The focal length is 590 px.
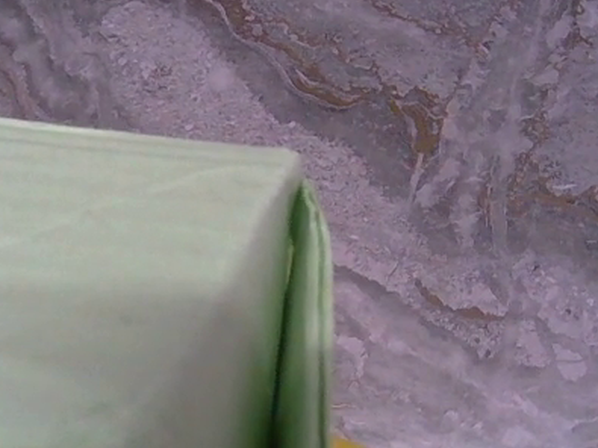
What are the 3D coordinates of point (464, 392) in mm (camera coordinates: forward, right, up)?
(256, 70, -72)

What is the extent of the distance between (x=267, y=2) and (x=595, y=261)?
0.613ft

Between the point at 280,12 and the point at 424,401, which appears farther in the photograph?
the point at 280,12

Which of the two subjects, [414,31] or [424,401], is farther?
[414,31]

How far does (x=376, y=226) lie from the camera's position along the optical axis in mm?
265

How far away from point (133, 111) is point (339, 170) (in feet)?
0.324

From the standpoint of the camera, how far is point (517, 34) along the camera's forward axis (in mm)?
278

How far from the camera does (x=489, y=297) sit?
26.2 cm

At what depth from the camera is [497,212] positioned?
0.267 m

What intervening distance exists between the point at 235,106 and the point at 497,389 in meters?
0.169

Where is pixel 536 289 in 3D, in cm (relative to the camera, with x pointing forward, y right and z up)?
(26.3, 10.2, -2.9)

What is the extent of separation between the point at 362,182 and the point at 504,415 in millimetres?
116

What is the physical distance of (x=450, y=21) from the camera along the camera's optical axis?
27.8 centimetres

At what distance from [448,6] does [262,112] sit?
0.099m

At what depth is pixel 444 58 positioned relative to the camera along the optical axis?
276mm

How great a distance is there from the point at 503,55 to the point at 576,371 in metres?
0.142

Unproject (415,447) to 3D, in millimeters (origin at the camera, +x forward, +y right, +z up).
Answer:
(253, 49, -95)

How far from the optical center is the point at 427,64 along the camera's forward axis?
0.275 m

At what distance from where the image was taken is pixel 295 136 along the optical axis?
0.270 meters

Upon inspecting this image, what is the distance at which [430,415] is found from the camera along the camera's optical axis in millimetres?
255
